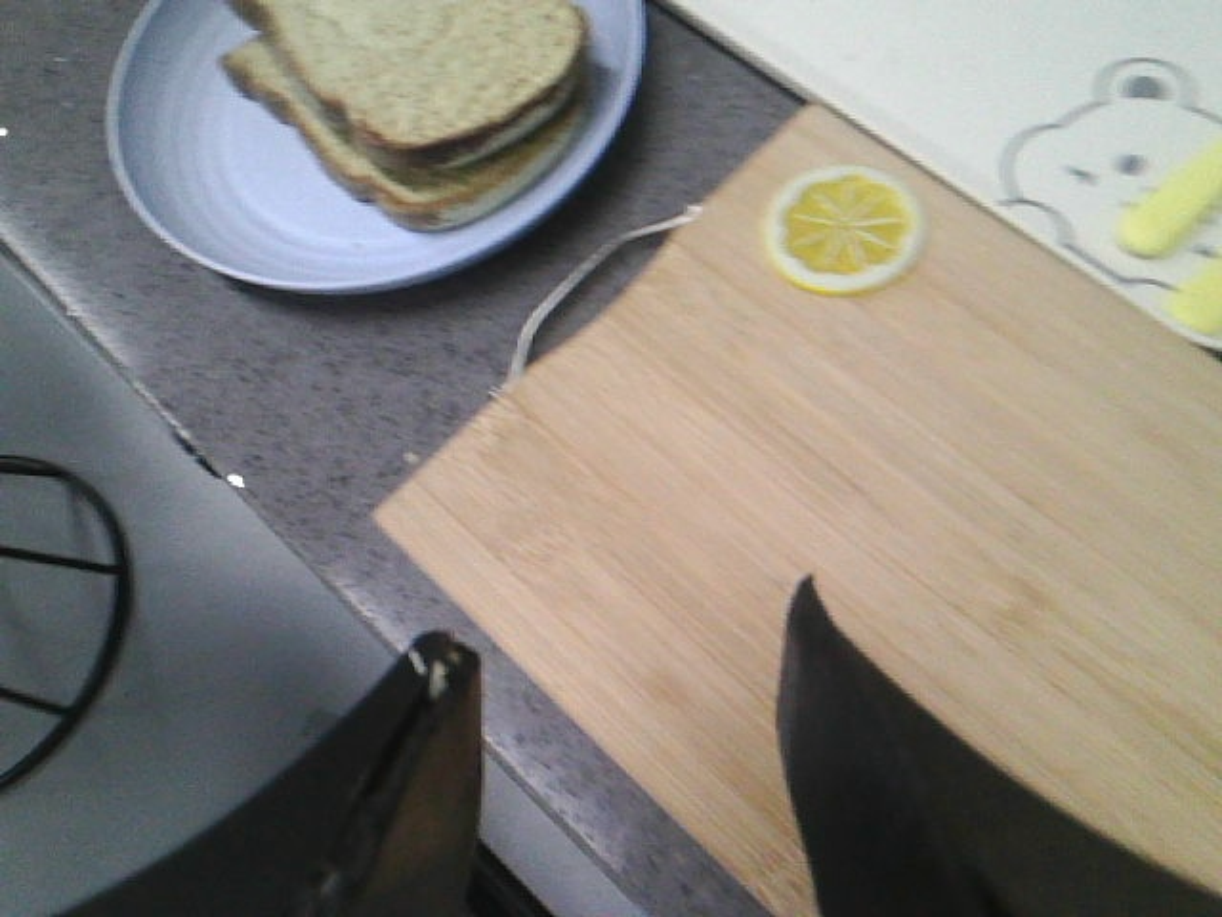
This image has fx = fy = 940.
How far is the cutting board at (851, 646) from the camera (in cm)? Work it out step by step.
Physical size ~ 23.6 cm
Endpoints: (678, 819), (1169, 333)
Apparent size = sqrt((1169 - 678)**2 + (819 - 333)**2) = 691 px
Distance = focal length * physical size / apparent size = 940 * 23.6 / 691 = 32.1 cm
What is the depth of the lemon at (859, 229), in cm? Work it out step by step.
Physical size ~ 5.8 cm
Endpoints: (764, 229), (923, 229)
Apparent size = 923 - 764 = 159 px
Distance = focal length * physical size / apparent size = 940 * 5.8 / 159 = 34.3 cm
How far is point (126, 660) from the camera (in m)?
1.187
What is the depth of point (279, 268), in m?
0.381
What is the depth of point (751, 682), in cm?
30.2
